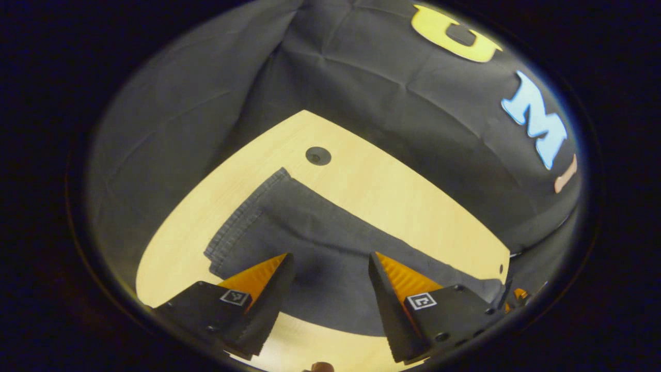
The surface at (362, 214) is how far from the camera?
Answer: 314 mm.
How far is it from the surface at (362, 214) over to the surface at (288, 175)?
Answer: 171 mm.
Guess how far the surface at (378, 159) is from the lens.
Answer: 425 mm.
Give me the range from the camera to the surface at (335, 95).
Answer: 582 mm.
